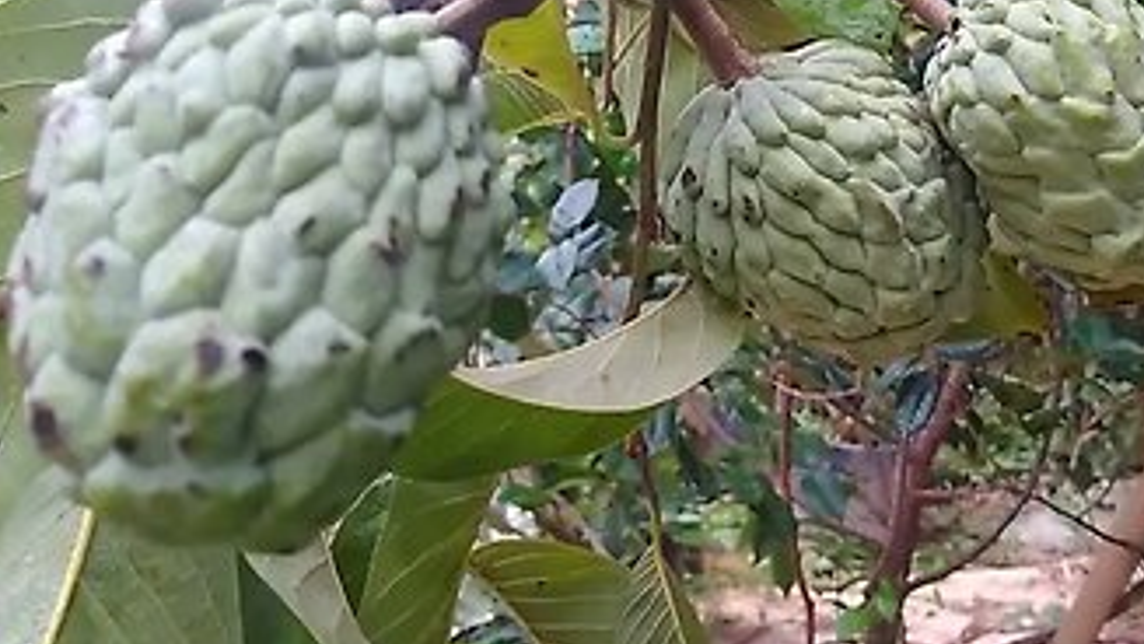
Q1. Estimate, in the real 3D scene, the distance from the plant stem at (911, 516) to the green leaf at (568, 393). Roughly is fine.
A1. 74 cm

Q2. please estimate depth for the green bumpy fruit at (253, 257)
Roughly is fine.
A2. I'd say 40 cm.

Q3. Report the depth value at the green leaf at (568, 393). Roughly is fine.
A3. About 52 cm.

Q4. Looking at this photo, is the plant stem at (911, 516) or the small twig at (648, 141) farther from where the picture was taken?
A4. The plant stem sits farther back.

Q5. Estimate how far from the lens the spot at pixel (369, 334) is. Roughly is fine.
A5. The spot at pixel (369, 334) sits about 41 cm away.

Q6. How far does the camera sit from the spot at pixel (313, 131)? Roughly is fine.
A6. Roughly 42 cm from the viewpoint.

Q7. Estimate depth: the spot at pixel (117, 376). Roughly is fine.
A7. Maybe 40 cm.

